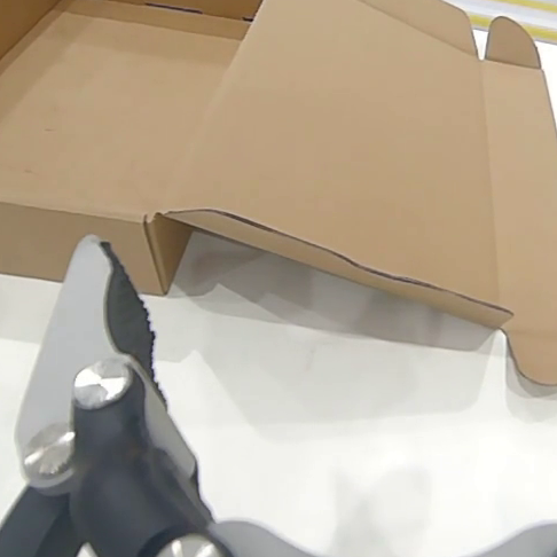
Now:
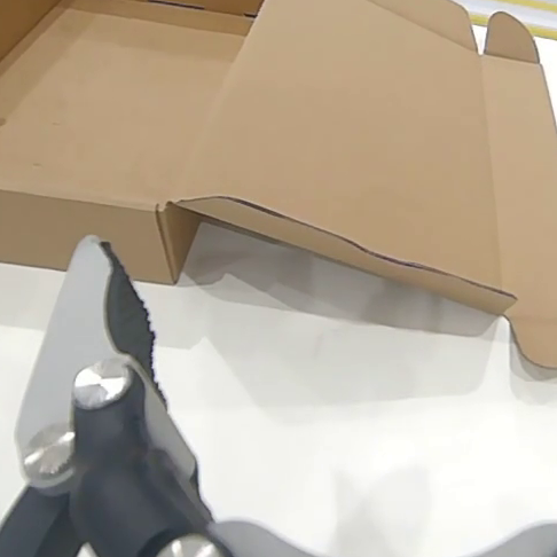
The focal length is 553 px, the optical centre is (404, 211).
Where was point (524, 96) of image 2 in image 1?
[524, 102]
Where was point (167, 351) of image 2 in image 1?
[160, 360]
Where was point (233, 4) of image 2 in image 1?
[230, 7]
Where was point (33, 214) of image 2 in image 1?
[29, 220]
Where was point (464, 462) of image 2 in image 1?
[462, 468]
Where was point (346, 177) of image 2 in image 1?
[344, 181]
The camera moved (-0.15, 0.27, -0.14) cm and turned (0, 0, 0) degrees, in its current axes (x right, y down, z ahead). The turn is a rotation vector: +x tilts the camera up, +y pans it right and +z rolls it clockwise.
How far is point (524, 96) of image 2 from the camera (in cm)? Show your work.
Same point in image 1: (524, 102)
Lens distortion: small
With the camera's turn undone = (524, 102) rotated by (0, 0, 0) degrees = (524, 102)
Disparity in y = 102 - 96 = 6 px, too small to triangulate
Depth by eye ~ 50.6 cm
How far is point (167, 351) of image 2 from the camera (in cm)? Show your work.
Same point in image 1: (160, 360)
Lens distortion: small
With the camera's turn undone = (160, 360) rotated by (0, 0, 0) degrees = (160, 360)
Disparity in y = 360 - 351 = 9 px, too small to triangulate
Depth by eye ~ 29.2 cm
